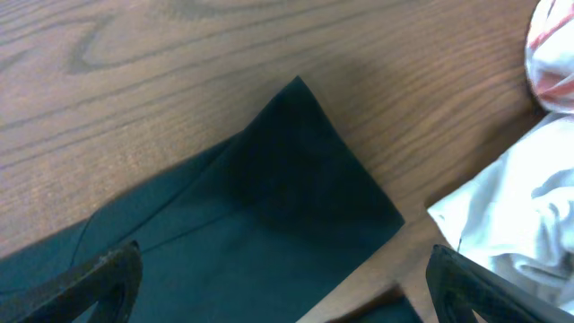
**Question:** remaining TCP advance to the dark cloth near (257, 222), in centimetres? Roughly is fine. Reply in plain English.
**Answer:** The dark cloth near (257, 222) lies ahead of the gripper tips, along the gripper axis, by 8 cm.

**Question:** In this picture, the dark cloth near (257, 222) is left of the gripper or right? Reply in plain English.
**Answer:** To bring the tool in line with the dark cloth near (257, 222), nudge it left.

